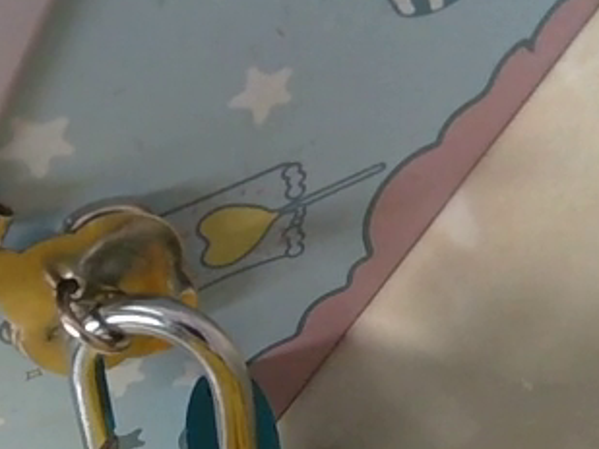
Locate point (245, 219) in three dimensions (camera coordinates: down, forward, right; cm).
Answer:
(-0.1, 9.4, -0.7)

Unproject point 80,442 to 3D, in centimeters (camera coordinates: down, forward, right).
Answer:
(3.1, 10.4, -3.1)

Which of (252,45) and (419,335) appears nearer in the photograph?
(252,45)

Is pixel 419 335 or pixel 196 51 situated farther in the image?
pixel 419 335

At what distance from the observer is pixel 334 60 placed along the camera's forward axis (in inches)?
3.40

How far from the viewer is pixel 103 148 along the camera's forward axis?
7.9 cm

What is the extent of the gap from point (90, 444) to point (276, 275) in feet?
0.106

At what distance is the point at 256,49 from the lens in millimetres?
81

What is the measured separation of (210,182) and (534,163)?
4.0 cm

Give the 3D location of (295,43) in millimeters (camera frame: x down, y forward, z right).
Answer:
(-19, 83, -1)

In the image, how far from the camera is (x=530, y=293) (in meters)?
0.092

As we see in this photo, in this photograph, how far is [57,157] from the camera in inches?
3.05

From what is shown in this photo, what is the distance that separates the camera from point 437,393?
97 millimetres

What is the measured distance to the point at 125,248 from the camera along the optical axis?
0.280ft

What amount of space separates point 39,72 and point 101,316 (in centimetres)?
2.7

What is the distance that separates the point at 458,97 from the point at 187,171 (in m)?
0.035

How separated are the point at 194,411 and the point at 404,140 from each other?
4.5 centimetres

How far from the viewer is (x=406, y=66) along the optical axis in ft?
0.297

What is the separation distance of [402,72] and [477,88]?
0.038 feet

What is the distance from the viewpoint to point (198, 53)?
0.078m
